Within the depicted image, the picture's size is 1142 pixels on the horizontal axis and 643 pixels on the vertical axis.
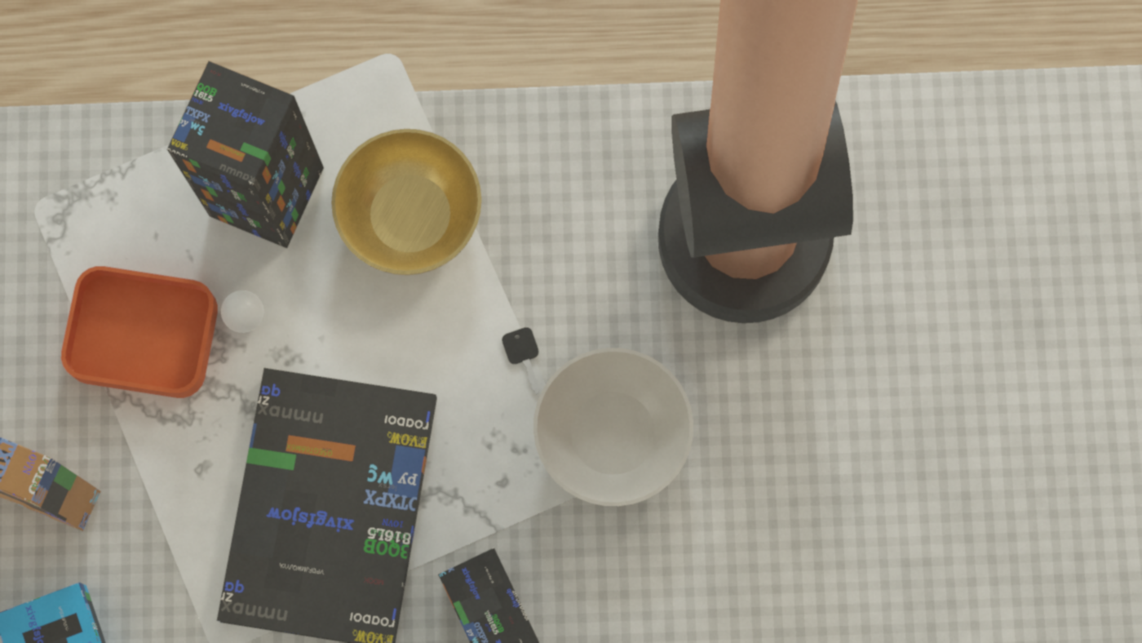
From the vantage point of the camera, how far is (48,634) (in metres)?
1.820

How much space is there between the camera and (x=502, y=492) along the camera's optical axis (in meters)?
1.866

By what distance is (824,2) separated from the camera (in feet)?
4.388

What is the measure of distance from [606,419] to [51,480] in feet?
1.424

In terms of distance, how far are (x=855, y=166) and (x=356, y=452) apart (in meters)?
0.463

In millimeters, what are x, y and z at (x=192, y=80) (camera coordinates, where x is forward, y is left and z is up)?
(2877, 458, 292)

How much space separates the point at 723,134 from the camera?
1.575 metres

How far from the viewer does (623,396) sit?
1877mm

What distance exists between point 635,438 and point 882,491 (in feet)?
0.651

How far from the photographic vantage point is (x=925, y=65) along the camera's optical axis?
2.872 metres

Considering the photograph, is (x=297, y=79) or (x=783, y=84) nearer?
(x=783, y=84)

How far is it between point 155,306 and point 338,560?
255 millimetres

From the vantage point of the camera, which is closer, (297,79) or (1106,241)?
(1106,241)

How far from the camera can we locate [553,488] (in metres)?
1.867

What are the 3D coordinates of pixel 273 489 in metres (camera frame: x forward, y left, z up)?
(1.851, 0.232, -0.131)

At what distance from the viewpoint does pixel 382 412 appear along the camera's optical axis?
1.863m

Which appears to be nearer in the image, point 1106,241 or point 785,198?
point 785,198
